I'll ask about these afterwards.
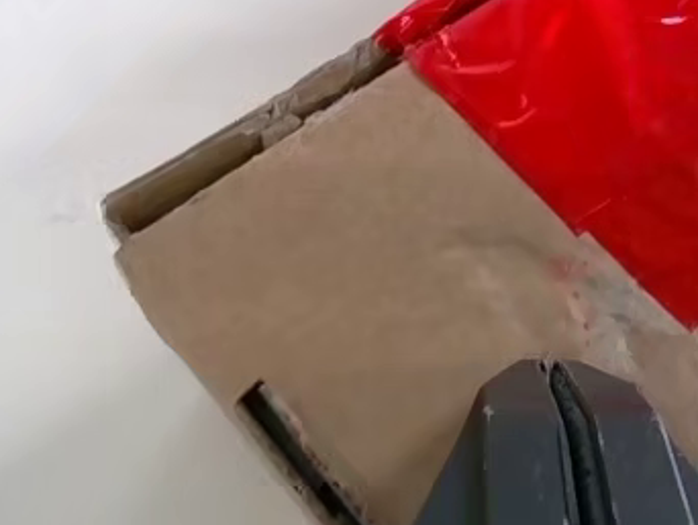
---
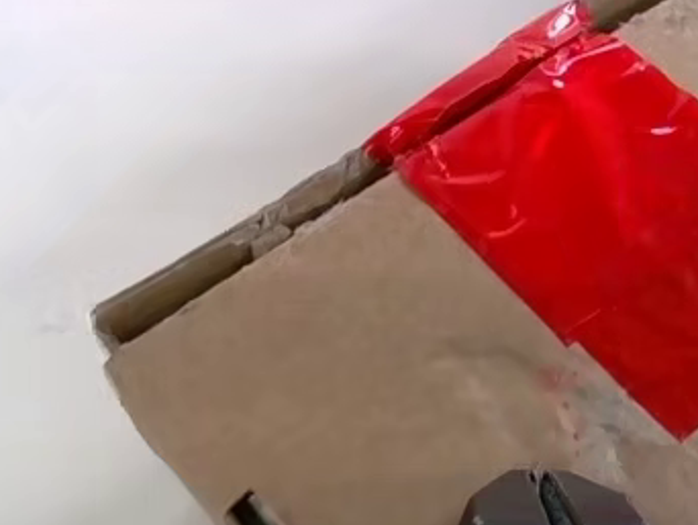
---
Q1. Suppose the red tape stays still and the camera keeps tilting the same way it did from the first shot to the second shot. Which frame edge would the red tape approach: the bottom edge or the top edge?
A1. the bottom edge

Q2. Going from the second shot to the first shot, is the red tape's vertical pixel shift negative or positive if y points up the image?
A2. positive

